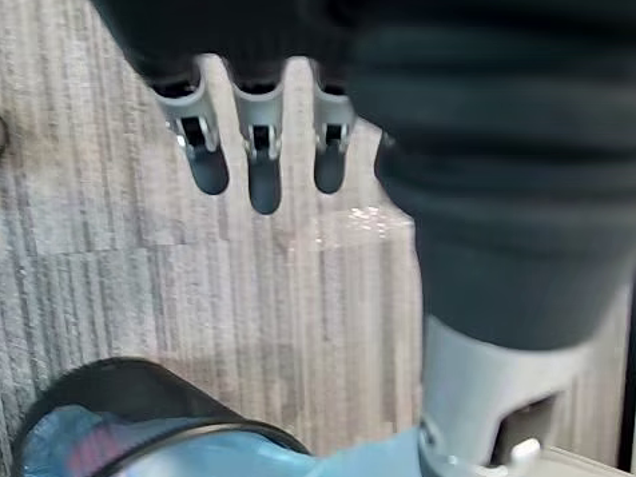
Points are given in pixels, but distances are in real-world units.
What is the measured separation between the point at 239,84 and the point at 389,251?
1.751 feet

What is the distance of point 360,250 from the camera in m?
0.59

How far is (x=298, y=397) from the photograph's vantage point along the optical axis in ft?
1.72

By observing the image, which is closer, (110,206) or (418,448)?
(418,448)

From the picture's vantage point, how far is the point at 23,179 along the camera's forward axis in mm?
375

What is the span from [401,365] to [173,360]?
1.220 feet

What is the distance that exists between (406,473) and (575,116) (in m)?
0.21

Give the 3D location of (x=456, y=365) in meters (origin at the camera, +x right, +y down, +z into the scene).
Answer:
(0.022, 0.020, 0.063)

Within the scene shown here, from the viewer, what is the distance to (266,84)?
10.8 centimetres

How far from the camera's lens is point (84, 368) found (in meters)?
0.40

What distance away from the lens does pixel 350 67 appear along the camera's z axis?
59 mm

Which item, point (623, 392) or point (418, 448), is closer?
point (418, 448)

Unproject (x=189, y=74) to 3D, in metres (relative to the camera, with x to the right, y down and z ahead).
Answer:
(-0.038, -0.048, 0.121)

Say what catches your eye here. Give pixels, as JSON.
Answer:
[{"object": "bin", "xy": [120, 402]}]

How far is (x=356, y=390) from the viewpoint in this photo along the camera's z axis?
58.6cm

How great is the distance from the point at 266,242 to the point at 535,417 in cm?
45.0

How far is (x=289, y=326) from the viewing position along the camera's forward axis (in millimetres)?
518

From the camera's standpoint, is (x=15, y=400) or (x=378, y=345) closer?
(x=15, y=400)
